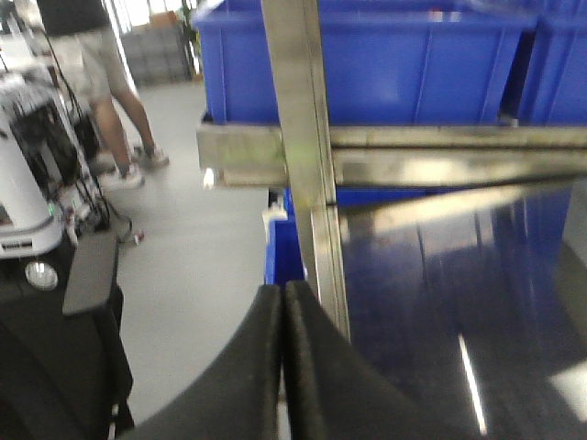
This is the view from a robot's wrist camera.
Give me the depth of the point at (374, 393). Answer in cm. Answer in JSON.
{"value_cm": 7}

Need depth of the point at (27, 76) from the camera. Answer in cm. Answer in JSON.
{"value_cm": 154}

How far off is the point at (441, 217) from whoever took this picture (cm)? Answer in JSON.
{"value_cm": 58}

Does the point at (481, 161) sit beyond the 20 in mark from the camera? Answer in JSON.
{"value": true}

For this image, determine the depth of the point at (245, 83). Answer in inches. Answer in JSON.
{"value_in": 26}

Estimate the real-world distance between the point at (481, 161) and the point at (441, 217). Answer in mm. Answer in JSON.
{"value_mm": 116}

